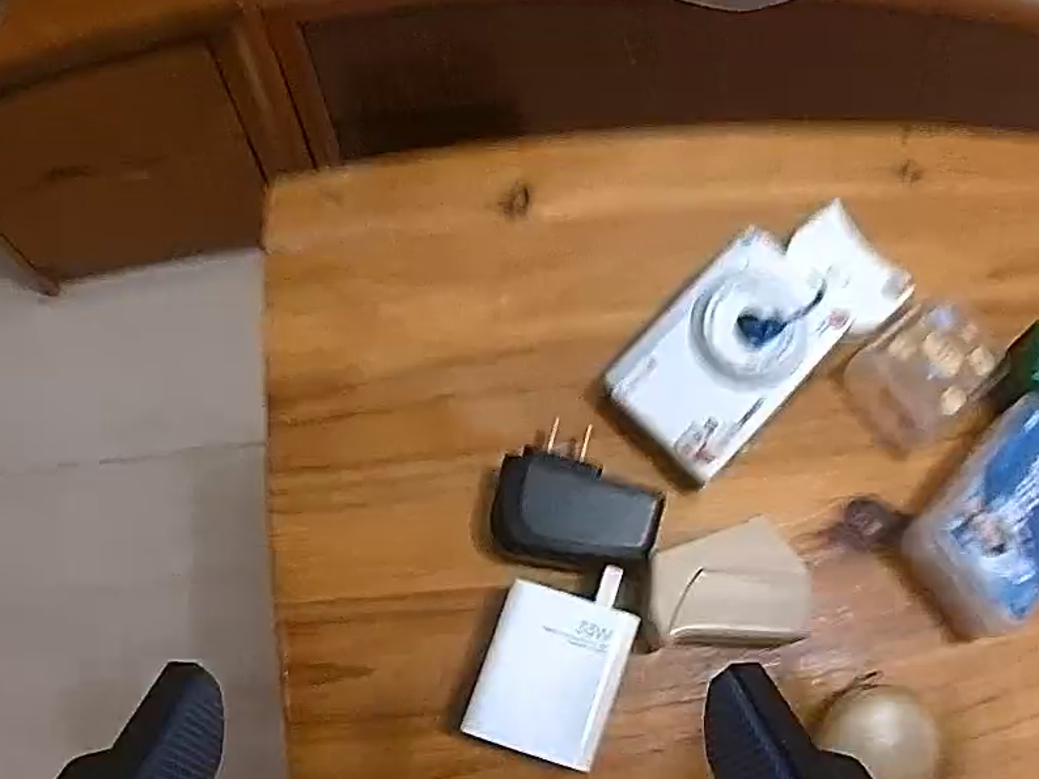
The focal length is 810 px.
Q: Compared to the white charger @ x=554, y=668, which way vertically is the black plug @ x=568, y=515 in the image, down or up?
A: up
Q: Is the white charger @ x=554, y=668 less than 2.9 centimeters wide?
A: no
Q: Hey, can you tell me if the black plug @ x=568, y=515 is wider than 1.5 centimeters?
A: yes
